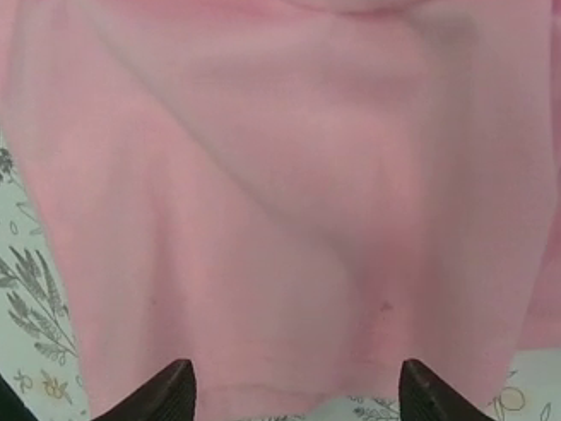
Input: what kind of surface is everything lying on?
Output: a white surface with a plant and flower print
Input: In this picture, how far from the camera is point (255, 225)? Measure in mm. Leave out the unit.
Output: 235
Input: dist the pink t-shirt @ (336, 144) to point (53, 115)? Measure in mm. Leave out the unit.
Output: 111
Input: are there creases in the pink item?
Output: yes, a few
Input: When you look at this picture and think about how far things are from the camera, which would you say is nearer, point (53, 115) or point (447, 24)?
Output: point (447, 24)
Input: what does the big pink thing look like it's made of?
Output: soft fabric
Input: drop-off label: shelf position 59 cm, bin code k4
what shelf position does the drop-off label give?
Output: the label gives a shelf position of 59 cm.
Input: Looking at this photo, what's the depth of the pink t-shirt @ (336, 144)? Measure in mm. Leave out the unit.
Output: 218
